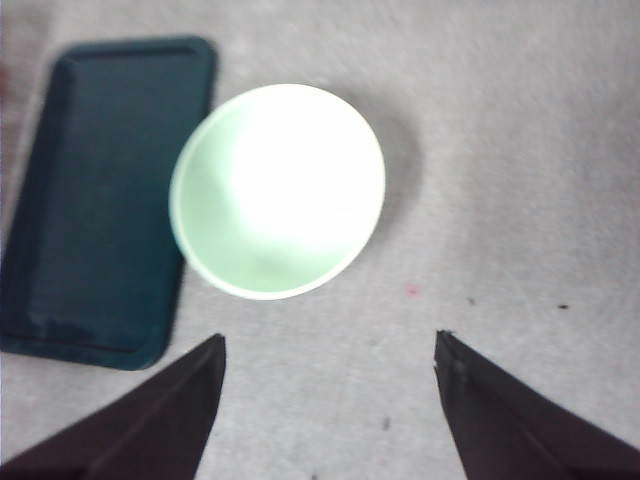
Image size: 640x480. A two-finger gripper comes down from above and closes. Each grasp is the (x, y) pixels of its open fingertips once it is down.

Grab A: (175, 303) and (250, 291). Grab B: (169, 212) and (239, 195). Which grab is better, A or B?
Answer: B

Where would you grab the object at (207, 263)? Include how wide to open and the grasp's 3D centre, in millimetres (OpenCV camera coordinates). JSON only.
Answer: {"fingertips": [[206, 285], [245, 244]], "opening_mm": 38, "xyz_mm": [-69, 18, 306]}

